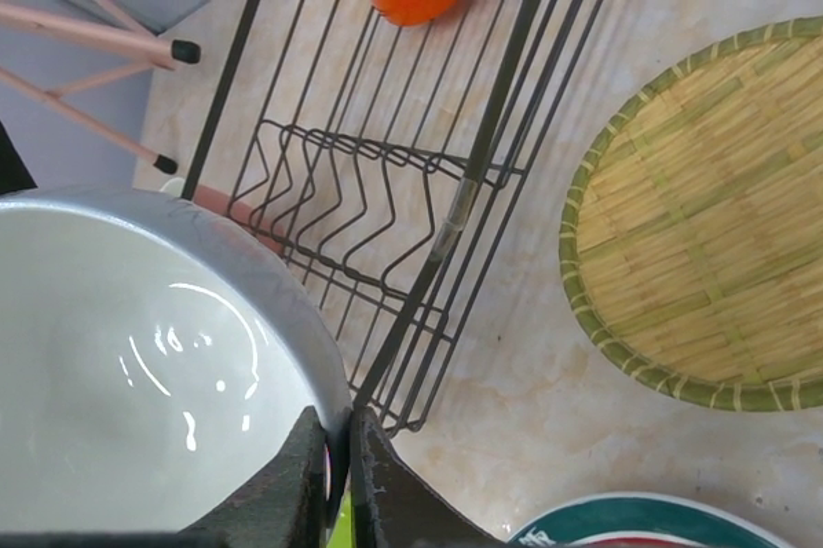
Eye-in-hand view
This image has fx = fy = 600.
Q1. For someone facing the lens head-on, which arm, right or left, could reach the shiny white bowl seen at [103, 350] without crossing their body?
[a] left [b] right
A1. [b]

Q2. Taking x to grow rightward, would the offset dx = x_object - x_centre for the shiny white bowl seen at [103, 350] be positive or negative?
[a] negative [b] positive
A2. [a]

